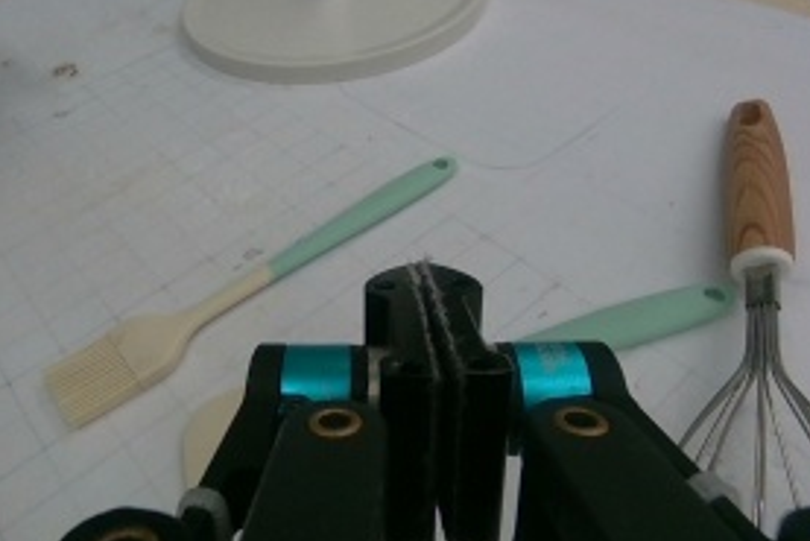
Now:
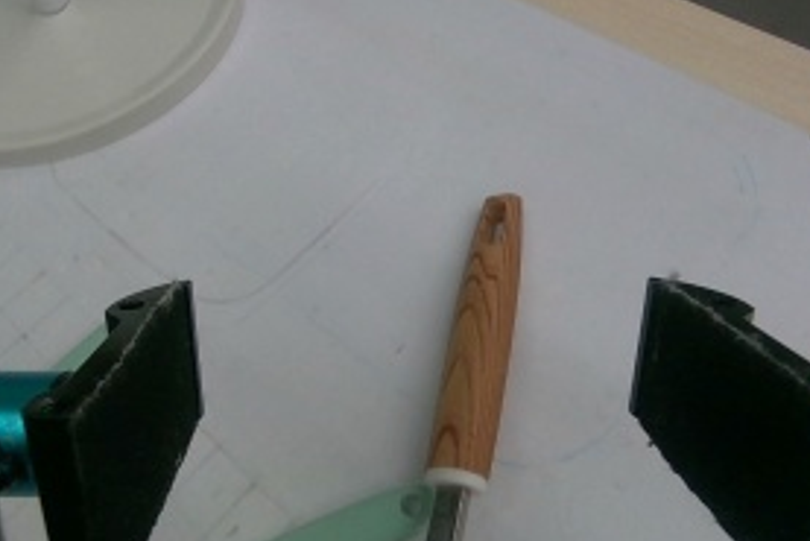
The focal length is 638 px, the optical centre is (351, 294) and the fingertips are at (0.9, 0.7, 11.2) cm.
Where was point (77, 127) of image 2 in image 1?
[365, 54]
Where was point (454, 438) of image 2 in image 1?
[759, 230]
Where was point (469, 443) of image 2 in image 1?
[775, 232]
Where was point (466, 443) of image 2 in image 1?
[772, 232]
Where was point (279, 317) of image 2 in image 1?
[558, 179]
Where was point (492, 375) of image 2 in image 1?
[781, 196]
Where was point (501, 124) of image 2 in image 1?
[730, 67]
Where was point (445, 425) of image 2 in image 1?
[747, 224]
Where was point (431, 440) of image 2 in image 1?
[725, 249]
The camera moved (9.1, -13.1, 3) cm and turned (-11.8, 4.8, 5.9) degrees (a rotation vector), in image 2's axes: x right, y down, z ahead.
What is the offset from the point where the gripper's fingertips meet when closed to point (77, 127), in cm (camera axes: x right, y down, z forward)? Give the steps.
In image 1: (365, 54)
Lens distortion: small
With the camera's turn undone = (365, 54) rotated by (11.8, -4.8, -5.9) degrees = (275, -109)
Parallax in y = -109 − 127 = -236 px
Pixels from centre = -109 − 294 = -403 px
Depth = (focal length × move down − pixels from centre × move ahead) / parallax = (638 × (-13.1) − (-403) × 3) / (-236) = (-8357.8 − (-1209)) / (-236) = -7148.8 / (-236) = 30.3 cm
Right of the camera = (x − centre x) × depth / focal length = (77 − 351) × 30.3 / 638 = -13.0 cm
Down from the camera = (y − centre y) × depth / focal length = (127 − 294) × 30.3 / 638 = -7.9 cm
Offset = (right, down, depth) − fingertips = (-13.0, -7.9, 30.3) − (0.9, 0.7, 11.2) = (-13.9, -8.6, 19.1) cm
Is that point where the fingertips would close? no
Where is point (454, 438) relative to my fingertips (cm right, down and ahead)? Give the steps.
In image 1: (759, 230)
Lens distortion: small
With the camera's turn undone = (759, 230) rotated by (11.8, -4.8, -5.9) degrees = (690, 59)
Parallax in y = 59 − 438 = -379 px
Pixels from centre = 59 − 294 = -235 px
Depth = (focal length × move down − pixels from centre × move ahead) / parallax = (638 × (-13.1) − (-235) × 3) / (-379) = (-8357.8 − (-705)) / (-379) = -7652.8 / (-379) = 20.2 cm
Right of the camera = (x − centre x) × depth / focal length = (454 − 351) × 20.2 / 638 = 3.3 cm
Down from the camera = (y − centre y) × depth / focal length = (438 − 294) × 20.2 / 638 = 4.6 cm
Offset = (right, down, depth) − fingertips = (3.3, 4.6, 20.2) − (0.9, 0.7, 11.2) = (2.4, 3.9, 9.0) cm
Is that point where the fingertips would close? no
